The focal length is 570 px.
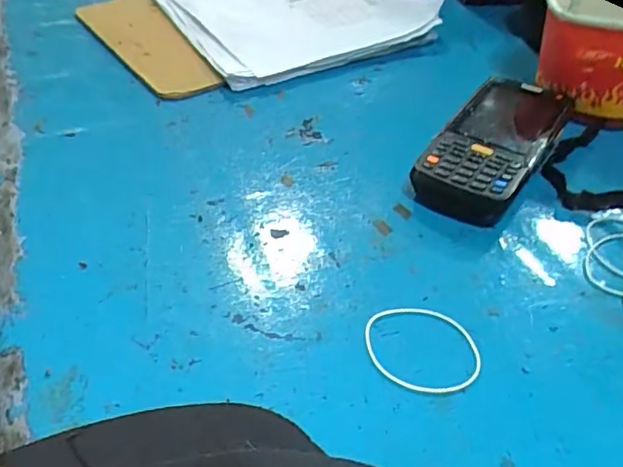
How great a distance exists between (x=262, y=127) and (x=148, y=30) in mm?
194

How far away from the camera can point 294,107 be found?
0.471 m

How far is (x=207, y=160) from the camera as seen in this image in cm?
42.0

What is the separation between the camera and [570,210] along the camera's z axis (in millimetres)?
377

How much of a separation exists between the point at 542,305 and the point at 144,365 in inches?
8.57

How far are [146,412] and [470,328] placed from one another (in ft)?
0.559

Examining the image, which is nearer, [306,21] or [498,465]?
[498,465]

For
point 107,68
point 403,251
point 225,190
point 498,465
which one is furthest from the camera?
point 107,68

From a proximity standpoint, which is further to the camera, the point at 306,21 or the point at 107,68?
the point at 306,21

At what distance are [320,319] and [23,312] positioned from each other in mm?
163

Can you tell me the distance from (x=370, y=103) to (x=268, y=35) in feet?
0.590

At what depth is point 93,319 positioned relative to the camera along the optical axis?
1.015 ft

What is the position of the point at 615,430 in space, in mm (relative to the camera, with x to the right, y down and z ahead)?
(141, 91, 264)

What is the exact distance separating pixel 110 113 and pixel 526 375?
0.355 metres

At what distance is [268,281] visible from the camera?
33.0cm

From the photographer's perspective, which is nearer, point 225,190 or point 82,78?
point 225,190

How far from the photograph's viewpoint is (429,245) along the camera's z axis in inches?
13.91

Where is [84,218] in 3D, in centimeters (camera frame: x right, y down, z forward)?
(-14.9, -1.0, 37.4)

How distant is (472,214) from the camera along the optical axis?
0.364 metres

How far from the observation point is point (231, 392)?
0.275 metres

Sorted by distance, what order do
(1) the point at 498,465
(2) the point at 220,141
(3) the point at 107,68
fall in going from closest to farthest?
(1) the point at 498,465 < (2) the point at 220,141 < (3) the point at 107,68

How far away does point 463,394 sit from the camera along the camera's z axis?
0.904ft

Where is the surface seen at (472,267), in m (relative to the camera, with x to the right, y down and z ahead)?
(0.096, 0.020, 0.340)
